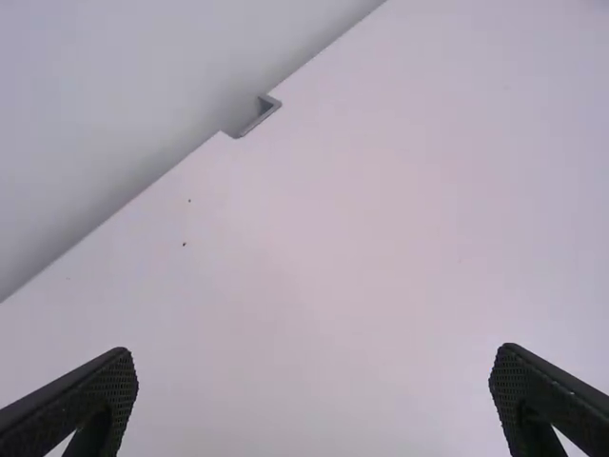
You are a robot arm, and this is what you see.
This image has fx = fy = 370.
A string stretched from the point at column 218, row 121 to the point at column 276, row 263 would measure 21 cm.
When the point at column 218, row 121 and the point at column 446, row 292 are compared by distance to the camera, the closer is the point at column 446, row 292.
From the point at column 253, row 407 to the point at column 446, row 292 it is 15 cm.
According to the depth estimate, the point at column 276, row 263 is 29 cm from the camera.
